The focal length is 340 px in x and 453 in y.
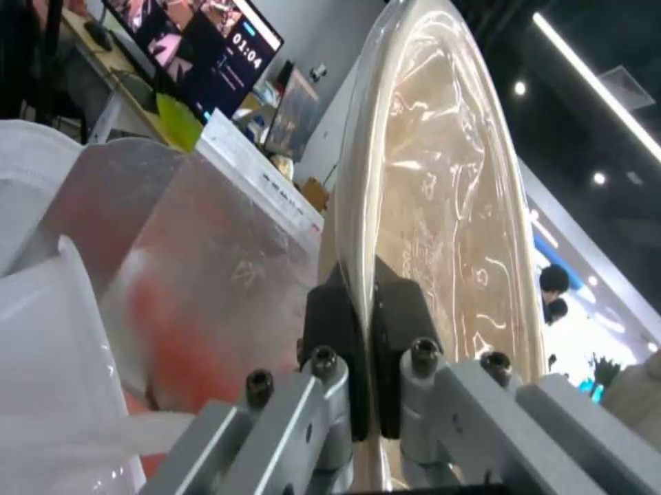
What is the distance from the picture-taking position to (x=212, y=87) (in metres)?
1.313

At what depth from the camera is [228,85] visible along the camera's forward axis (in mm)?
1316

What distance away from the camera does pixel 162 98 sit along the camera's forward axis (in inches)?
49.46

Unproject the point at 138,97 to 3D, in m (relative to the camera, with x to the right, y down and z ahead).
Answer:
(-0.701, -0.417, 1.211)

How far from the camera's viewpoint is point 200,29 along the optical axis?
1.286 meters

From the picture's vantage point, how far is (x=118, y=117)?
49.23 inches

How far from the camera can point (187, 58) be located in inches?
51.05

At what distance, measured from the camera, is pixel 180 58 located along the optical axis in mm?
1296

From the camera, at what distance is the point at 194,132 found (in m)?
1.289

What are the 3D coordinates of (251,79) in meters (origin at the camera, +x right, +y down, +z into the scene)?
(-0.311, -0.505, 1.320)

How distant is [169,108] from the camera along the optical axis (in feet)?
4.122
